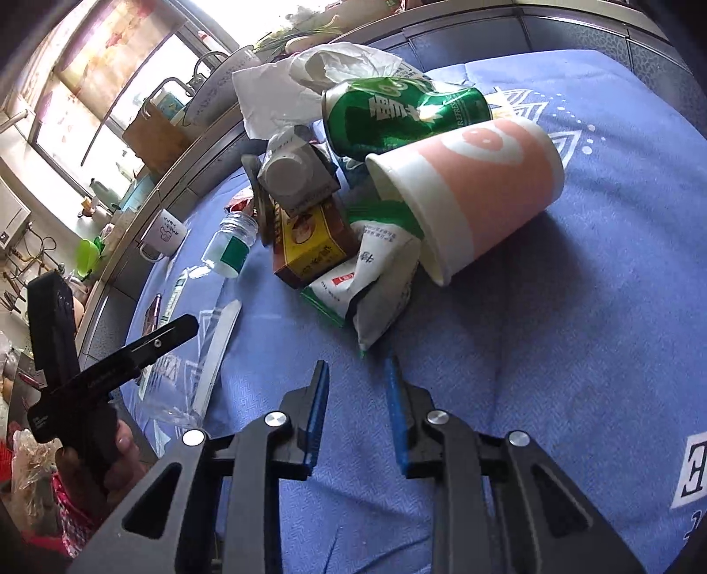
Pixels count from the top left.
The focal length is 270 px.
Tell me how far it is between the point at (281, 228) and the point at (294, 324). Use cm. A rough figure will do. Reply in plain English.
Roughly 8 cm.
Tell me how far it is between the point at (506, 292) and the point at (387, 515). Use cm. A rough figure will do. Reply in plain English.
Roughly 12 cm.
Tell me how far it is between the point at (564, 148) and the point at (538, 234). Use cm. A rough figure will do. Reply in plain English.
Roughly 8 cm.
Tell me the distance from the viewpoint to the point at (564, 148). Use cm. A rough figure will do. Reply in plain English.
Maybe 12 cm.
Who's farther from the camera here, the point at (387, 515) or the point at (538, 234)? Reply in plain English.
The more distant is the point at (538, 234).
